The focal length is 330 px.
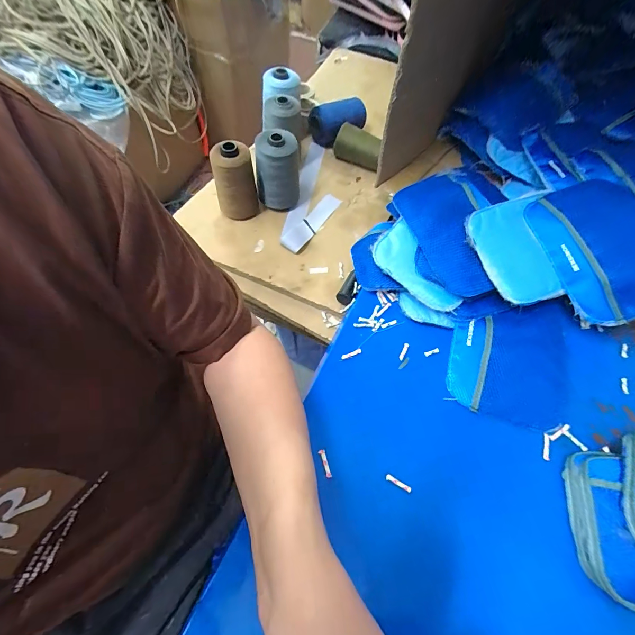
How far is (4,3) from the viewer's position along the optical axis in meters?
0.906

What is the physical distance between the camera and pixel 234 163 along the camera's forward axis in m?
0.464

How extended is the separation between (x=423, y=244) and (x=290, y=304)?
0.211 metres

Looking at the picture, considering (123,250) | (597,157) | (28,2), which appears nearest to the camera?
(123,250)

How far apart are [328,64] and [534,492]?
101.2cm

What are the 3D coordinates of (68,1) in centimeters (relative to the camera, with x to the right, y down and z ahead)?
(-69.1, -87.7, 90.2)

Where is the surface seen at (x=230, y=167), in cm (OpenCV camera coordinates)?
(-12.4, -21.5, 46.6)

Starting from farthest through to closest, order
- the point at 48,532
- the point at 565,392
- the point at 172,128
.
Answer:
the point at 172,128
the point at 565,392
the point at 48,532

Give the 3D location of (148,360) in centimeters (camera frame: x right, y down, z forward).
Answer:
(-14.2, 3.6, 27.3)

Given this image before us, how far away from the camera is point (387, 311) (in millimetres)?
464

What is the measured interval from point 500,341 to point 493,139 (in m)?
0.374

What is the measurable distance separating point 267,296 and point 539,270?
390 millimetres

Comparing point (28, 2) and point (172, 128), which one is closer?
point (28, 2)

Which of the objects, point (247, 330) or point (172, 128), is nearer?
point (247, 330)

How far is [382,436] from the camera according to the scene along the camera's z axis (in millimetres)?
398

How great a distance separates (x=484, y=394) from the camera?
16.06 inches

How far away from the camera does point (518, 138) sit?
564 millimetres

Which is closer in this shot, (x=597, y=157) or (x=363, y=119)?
(x=597, y=157)

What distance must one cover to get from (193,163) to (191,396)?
1442mm

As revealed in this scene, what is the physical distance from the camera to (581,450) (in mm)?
389

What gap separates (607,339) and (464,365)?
233 millimetres

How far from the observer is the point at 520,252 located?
45.3cm

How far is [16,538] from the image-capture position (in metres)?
0.239
